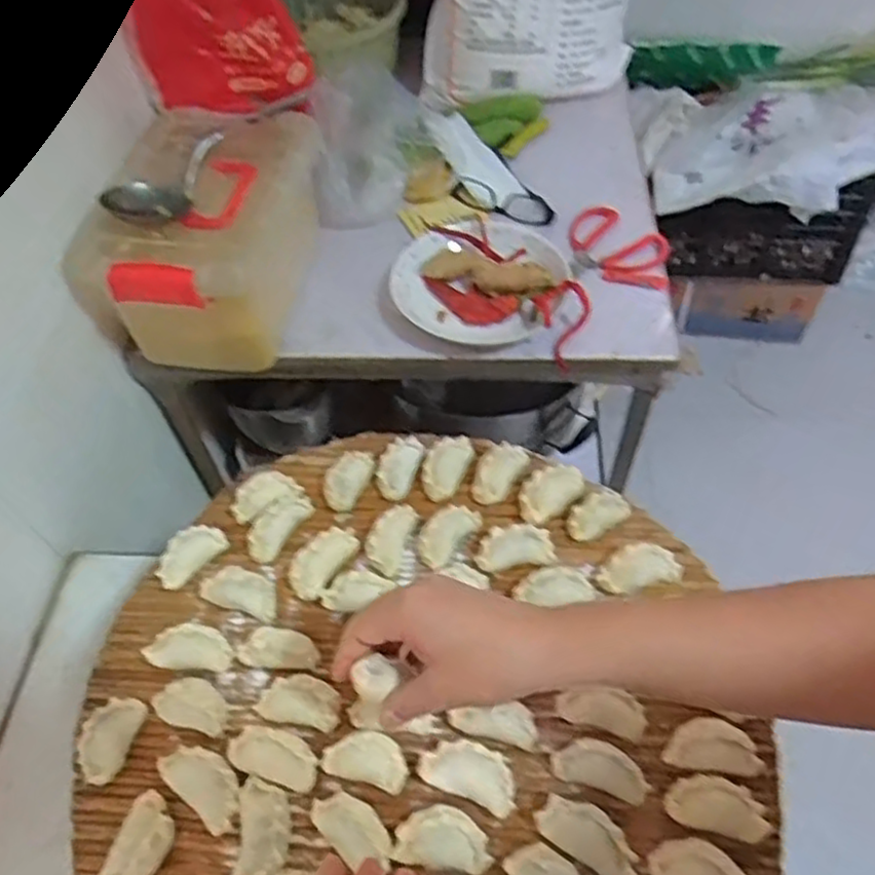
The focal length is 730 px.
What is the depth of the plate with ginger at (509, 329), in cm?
82.9
